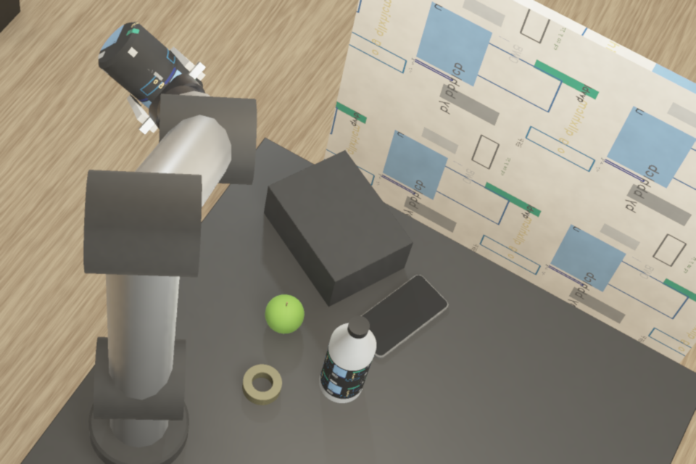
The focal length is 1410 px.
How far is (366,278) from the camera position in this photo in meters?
2.185

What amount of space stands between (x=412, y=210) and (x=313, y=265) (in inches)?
30.68

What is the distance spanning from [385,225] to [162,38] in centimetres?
136.6

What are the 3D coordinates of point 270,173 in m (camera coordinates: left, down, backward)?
(0.126, -0.096, -2.302)

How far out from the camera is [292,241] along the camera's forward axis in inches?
86.74

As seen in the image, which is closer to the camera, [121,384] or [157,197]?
[157,197]

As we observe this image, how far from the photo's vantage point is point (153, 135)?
126.93 inches

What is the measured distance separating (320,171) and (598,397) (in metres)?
0.558

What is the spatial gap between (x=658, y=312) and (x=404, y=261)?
75.5 cm

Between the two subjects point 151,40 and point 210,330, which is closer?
point 151,40

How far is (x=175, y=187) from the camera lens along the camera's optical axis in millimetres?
1450

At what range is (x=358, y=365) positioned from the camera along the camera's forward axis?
6.562ft

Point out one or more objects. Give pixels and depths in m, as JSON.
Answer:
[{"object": "bottle", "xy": [347, 360], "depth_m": 1.992}, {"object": "jar", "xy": [139, 62], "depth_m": 1.966}]

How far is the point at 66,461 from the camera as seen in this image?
2.004 m

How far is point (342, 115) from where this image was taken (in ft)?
9.160

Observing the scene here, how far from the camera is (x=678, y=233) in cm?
254.3

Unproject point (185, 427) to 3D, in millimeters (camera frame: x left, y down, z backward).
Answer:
(234, 281, -2018)

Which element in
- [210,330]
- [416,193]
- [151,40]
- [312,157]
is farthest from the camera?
[312,157]
